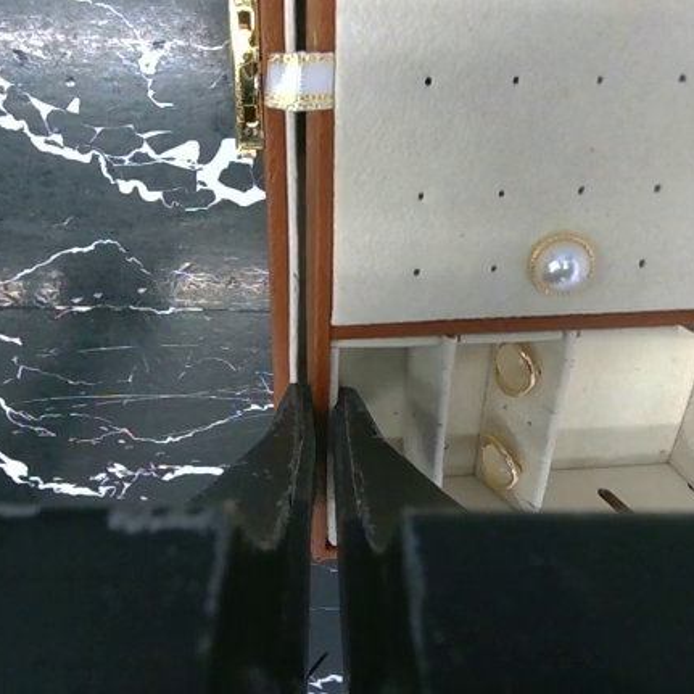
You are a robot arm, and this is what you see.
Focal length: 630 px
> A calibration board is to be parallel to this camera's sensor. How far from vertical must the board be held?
56 deg
